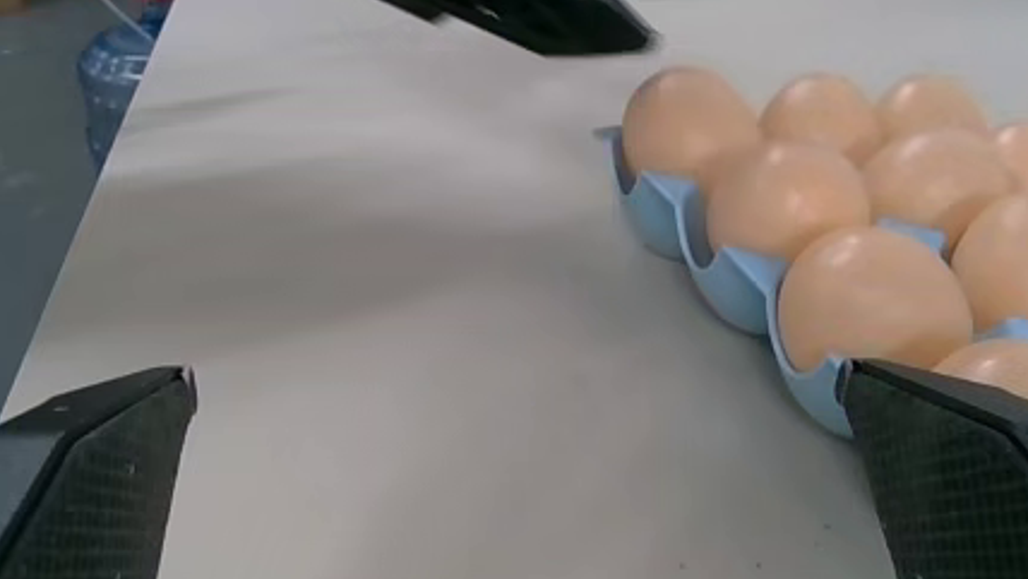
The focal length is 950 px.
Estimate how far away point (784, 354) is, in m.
0.229
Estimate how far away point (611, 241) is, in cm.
30.9
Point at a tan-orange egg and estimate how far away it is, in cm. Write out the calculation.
Position in the image: (868, 294)
Opposite edges: (778, 301), (963, 294)
Span in the image = √((963 - 778)² + (301 - 294)²) = 185 px
Actual span ≈ 4.1 cm
Distance from the camera = focal length · actual span / span in the image = 950 · 4.1 / 185 = 21.1 cm
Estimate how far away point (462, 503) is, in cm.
20.7
